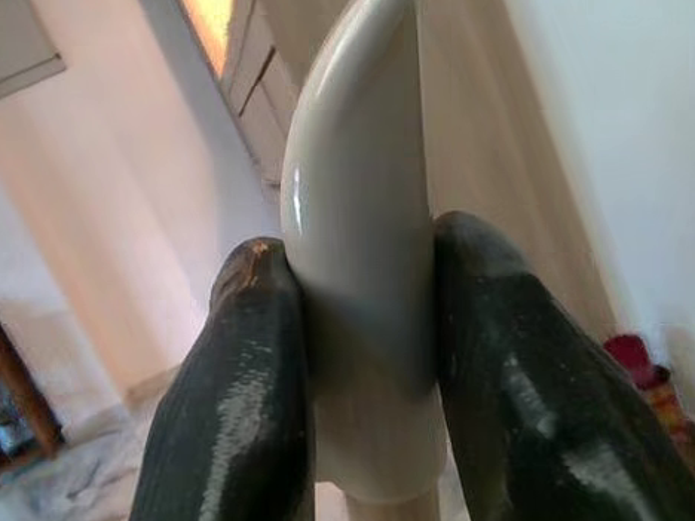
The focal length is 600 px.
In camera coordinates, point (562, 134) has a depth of 112.5 cm.
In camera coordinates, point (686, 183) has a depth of 90.5 cm.
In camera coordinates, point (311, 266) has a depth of 8.0 cm.
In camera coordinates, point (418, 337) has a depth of 8.3 cm.
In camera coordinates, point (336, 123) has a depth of 7.4 cm.
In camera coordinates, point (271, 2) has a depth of 102.6 cm.
